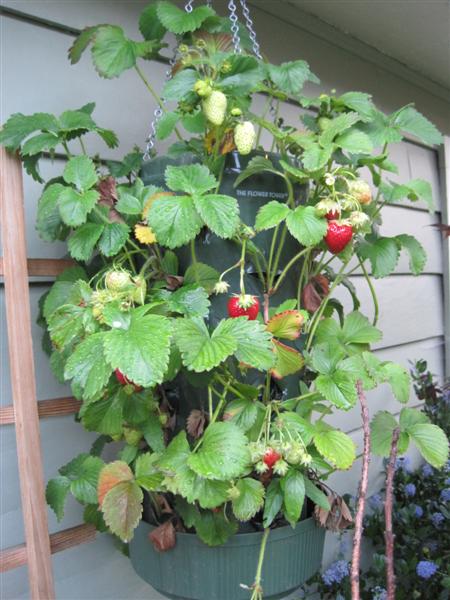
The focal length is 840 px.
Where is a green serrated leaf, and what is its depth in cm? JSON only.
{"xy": [140, 348], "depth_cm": 101.3}
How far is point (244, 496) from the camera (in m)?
1.13
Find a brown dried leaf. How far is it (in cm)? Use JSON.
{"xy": [334, 514], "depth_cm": 122.2}
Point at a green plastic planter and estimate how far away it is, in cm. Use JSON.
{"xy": [230, 562], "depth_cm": 118.0}
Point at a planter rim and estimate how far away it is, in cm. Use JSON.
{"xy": [251, 535], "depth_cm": 118.8}
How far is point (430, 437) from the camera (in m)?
1.28
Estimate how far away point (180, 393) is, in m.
1.26
